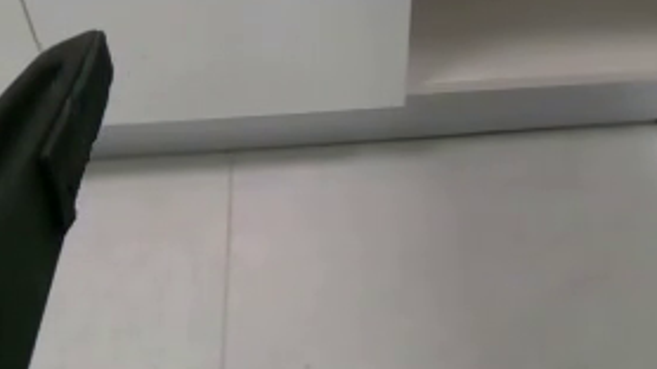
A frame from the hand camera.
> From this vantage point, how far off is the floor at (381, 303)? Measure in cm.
82.7 cm
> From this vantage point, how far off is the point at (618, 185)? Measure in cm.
91.0 cm
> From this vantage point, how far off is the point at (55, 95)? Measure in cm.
11.1 cm
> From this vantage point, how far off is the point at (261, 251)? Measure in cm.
87.1 cm
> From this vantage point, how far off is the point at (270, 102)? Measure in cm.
85.0 cm
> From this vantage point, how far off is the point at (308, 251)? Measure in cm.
86.9 cm
